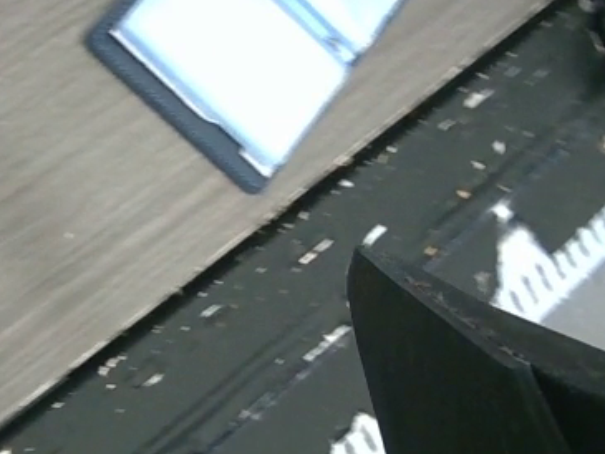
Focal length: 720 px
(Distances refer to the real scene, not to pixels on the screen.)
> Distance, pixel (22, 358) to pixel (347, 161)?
176 mm.
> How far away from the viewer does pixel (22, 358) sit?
278 mm.
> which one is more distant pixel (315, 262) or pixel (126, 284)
Pixel (315, 262).
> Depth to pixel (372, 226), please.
360 mm.
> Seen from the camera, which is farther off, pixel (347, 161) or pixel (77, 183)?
Pixel (347, 161).
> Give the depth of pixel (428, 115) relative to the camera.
377 mm.
